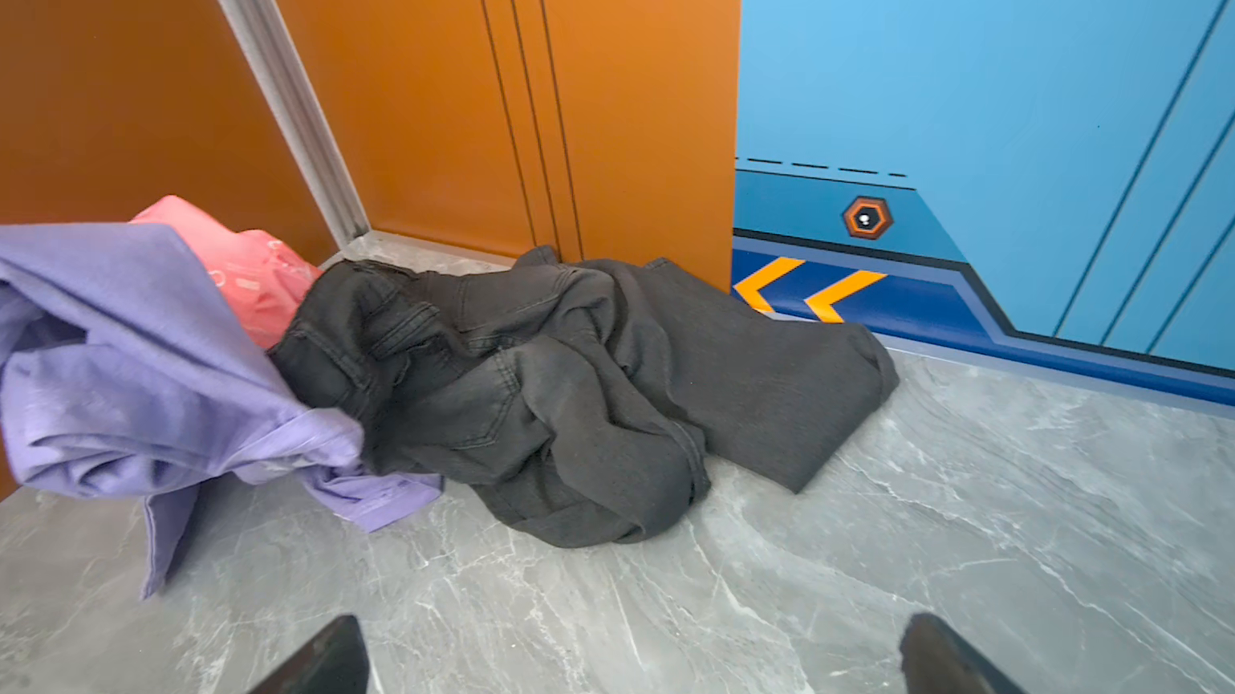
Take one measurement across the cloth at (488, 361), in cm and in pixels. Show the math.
True size ≈ 41.9 cm
Edges: (305, 300), (815, 471)
Size in the image = √((815 - 305)² + (471 - 300)²) = 538 px
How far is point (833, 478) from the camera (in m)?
0.450
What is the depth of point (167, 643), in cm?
40.1
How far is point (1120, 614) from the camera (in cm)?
35.8
